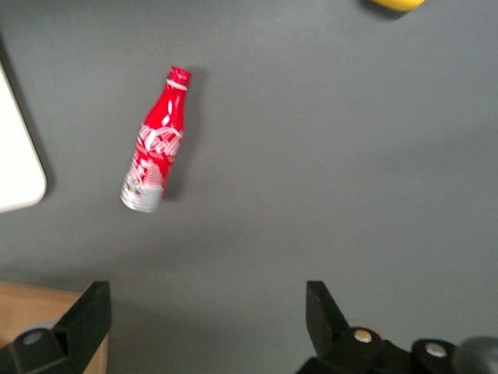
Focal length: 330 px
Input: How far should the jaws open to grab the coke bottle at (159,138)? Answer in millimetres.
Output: 52 mm
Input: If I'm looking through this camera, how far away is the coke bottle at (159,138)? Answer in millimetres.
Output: 404 mm
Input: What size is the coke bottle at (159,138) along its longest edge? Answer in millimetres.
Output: 190 mm
